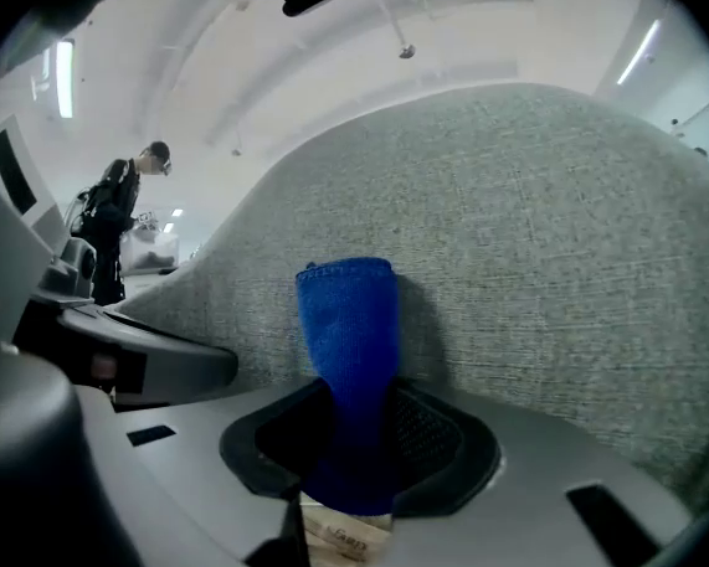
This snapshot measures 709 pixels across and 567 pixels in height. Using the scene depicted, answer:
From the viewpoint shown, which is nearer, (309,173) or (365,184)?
(365,184)

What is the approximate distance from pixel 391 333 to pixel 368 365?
0.019 meters

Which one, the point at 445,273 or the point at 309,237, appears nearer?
the point at 445,273

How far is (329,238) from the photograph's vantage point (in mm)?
117

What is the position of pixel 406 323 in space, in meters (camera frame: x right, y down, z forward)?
(0.025, 0.020, 0.089)

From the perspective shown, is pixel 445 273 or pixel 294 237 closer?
pixel 445 273

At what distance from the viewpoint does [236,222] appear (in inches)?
5.73

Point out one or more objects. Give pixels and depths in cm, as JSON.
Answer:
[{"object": "cloth", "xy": [347, 329], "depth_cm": 8.7}]

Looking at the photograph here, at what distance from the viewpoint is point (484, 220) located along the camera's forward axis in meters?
0.076

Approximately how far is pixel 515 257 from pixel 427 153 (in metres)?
0.077

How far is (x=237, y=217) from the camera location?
5.78 inches

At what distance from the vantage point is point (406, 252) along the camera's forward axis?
0.096 metres

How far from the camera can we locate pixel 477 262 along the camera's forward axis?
0.252 ft

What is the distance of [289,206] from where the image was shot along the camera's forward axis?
0.435 ft

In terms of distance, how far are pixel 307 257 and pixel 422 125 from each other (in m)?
0.118

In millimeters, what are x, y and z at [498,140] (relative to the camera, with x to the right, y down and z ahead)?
(77, -78, 71)

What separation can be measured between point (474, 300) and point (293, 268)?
106mm

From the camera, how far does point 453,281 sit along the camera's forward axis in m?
0.081
